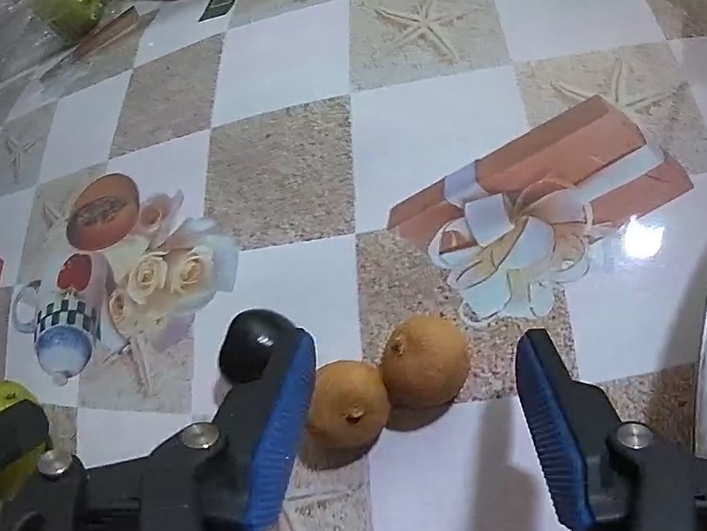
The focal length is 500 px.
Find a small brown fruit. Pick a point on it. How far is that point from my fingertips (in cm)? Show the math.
Where the fingertips would meet: pixel (414, 350), depth ≈ 12.9 cm
Small brown fruit: pixel (424, 360), depth ≈ 12.9 cm
Ahead = object depth − fingertip depth = 12.9 − 12.9 = 0.0 cm
Right of the fingertips ≈ 0.3 cm
Down from the fingertips ≈ 0.3 cm
Total distance = √(ahead² + right² + down²) = √(0.0² + 0.3² + 0.3²) = 0.4 cm
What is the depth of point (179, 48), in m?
0.244
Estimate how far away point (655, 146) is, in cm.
16.2
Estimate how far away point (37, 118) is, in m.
0.260
